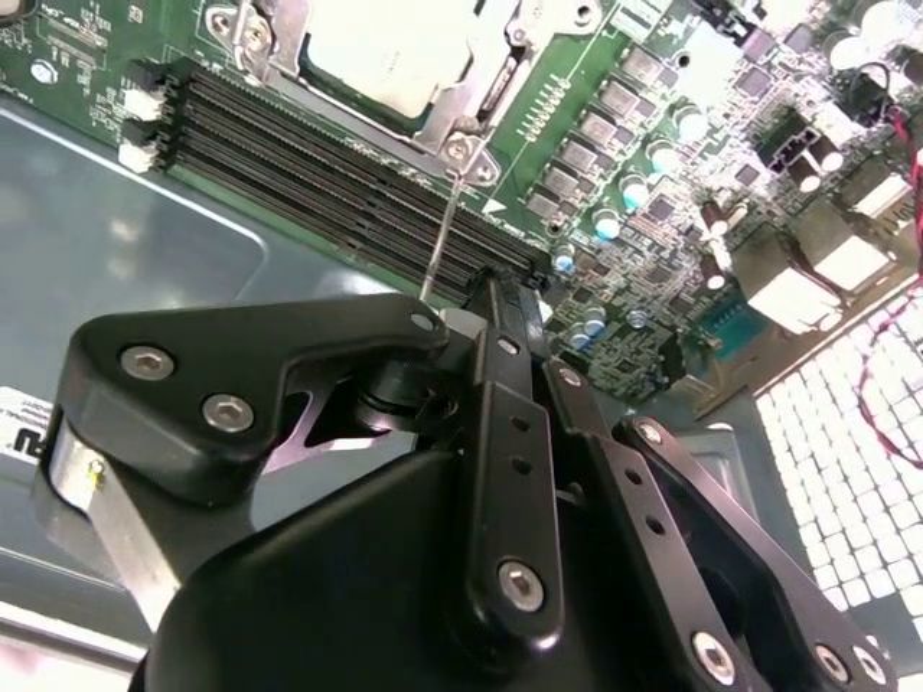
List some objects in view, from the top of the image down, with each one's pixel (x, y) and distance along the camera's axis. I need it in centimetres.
cylindrical capacitor: [842, 49]; 15.3 cm
black memory slot: [209, 92]; 18.8 cm
red black wire: [893, 116]; 15.1 cm
cylindrical capacitor: [691, 124]; 17.1 cm
green motherboard: [622, 149]; 18.6 cm
cylindrical capacitor: [824, 152]; 16.8 cm
cylindrical capacitor: [664, 159]; 17.8 cm
black memory slot: [211, 159]; 20.5 cm
cylindrical capacitor: [802, 172]; 17.3 cm
black memory slot: [322, 180]; 20.6 cm
cylindrical capacitor: [635, 192]; 18.6 cm
cylindrical capacitor: [713, 216]; 18.9 cm
cylindrical capacitor: [607, 227]; 19.6 cm
cylindrical capacitor: [564, 254]; 20.8 cm
cylindrical capacitor: [713, 276]; 20.0 cm
cylindrical capacitor: [596, 317]; 22.6 cm
cylindrical capacitor: [579, 339]; 23.1 cm

